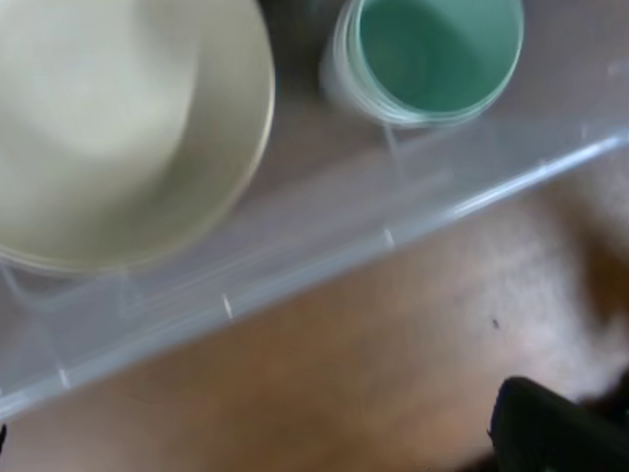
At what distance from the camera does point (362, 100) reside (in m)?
0.260

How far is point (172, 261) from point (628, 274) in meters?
0.352

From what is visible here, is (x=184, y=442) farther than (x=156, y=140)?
Yes

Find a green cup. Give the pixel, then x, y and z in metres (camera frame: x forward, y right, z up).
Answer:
(439,28), at (0.298, 0.069, 0.117)

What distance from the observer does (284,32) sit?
1.133 feet

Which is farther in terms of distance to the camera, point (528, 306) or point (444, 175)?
point (528, 306)

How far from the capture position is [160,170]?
0.315m

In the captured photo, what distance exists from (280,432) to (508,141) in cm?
27.4

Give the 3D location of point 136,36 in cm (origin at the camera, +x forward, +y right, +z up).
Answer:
(30.1, -10.8, 12.1)

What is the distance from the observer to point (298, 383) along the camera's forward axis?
0.393 meters

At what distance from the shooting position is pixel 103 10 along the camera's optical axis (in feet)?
0.962

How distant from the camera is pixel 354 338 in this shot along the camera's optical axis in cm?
39.6

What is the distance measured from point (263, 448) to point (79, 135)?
26.4 centimetres

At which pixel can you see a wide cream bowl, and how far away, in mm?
(66, 95), 294 mm

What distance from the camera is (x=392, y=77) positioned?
34.4 centimetres

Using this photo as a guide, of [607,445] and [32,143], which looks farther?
[32,143]

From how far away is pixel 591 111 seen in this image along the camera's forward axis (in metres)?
0.404

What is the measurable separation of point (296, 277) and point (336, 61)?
0.166 metres

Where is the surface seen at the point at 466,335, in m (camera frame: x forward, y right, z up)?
(0.415, 0.114, -0.076)
